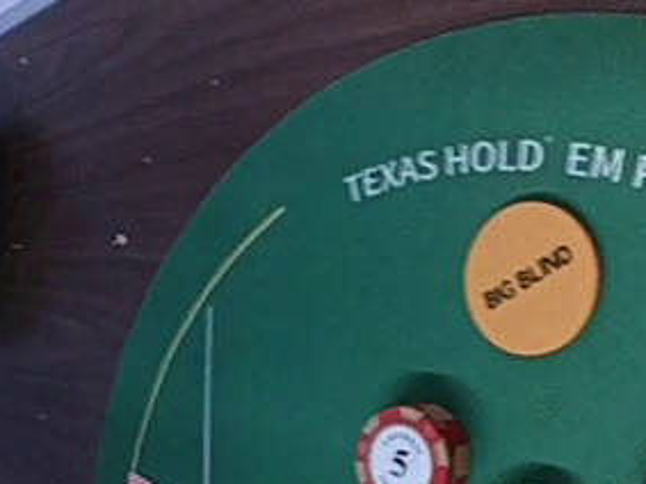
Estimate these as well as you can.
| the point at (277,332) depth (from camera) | 12.9 inches. |
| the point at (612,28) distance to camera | 9.2 inches. |
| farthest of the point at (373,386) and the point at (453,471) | The point at (373,386). |
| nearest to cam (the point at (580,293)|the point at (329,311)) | The point at (580,293). |
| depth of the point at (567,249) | 9.4 inches. |
